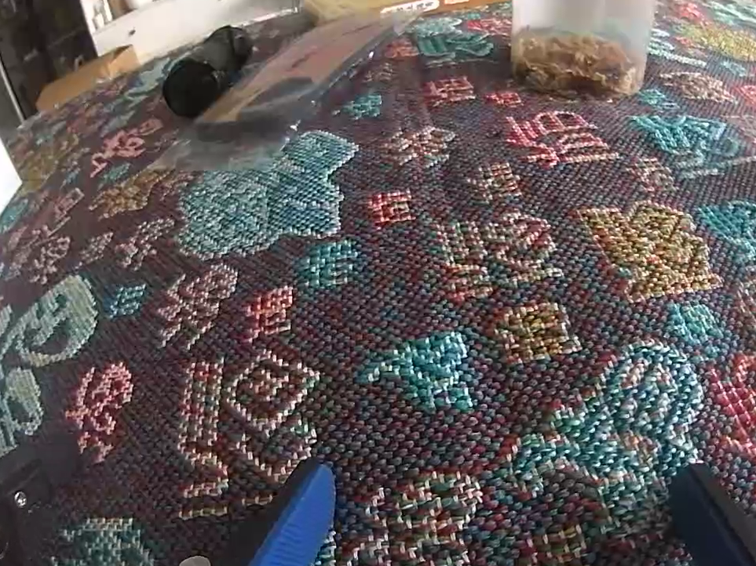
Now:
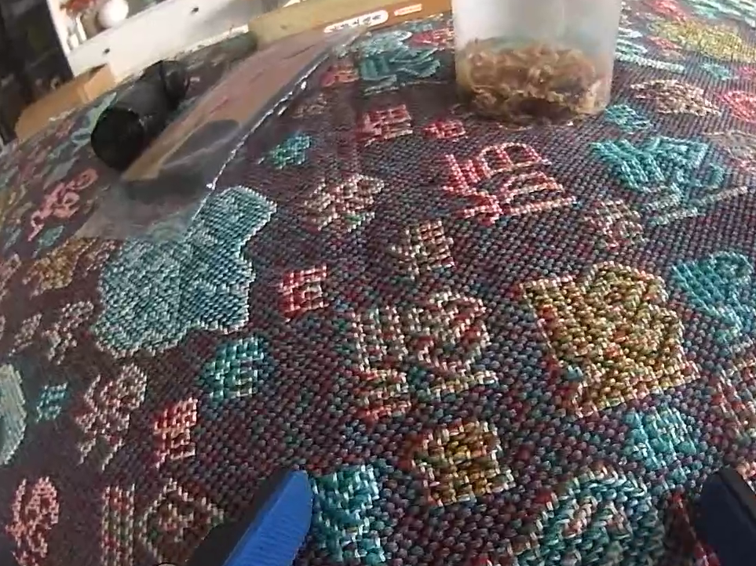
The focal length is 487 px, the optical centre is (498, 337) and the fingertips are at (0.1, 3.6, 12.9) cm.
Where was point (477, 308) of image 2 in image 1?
[543, 225]
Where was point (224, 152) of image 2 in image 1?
[303, 102]
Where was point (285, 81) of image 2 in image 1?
[354, 51]
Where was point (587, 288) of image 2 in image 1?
[631, 217]
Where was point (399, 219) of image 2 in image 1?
[471, 160]
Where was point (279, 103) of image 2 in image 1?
[350, 68]
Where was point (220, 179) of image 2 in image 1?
[300, 124]
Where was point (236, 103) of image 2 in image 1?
[308, 66]
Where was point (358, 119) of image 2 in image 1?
[424, 85]
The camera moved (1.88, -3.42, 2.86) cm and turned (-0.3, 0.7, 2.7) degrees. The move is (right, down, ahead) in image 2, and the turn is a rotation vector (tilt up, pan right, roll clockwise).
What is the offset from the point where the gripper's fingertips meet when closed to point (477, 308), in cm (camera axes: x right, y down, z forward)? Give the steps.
Same point in image 1: (543, 225)
Lens distortion: small
Without the rotation = (543, 225) rotated by (0.3, -0.7, -2.7) degrees = (532, 221)
Shift in y = 221 - 308 = -87 px
Pixels from centre = 221 - 337 = -116 px
Depth = (focal length × move down - pixels from centre × move ahead) / shift = (487 × (-3.42) - (-116) × 2.86) / (-87) = (-1665.54 - (-331.76)) / (-87) = -1333.78 / (-87) = 15.3 cm
Right of the camera = (x - centre x) × depth / focal length = (477 - 498) × 15.3 / 487 = -0.7 cm
Down from the camera = (y - centre y) × depth / focal length = (308 - 337) × 15.3 / 487 = -0.9 cm
Offset = (right, down, depth) - fingertips = (-0.7, -0.9, 15.3) - (0.1, 3.6, 12.9) = (-0.8, -4.5, 2.4) cm
Is that point where the fingertips would close? no
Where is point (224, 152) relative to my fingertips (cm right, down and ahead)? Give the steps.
Same point in image 1: (303, 102)
Lens distortion: too large to triangulate
Depth by eye ≈ 19.6 cm
Right of the camera ≈ -13.3 cm
Down from the camera ≈ -9.0 cm
Offset = (right, down, depth) - fingertips = (-13.3, -9.0, 19.6) - (0.1, 3.6, 12.9) = (-13.4, -12.6, 6.7) cm
Is that point where the fingertips would close? no
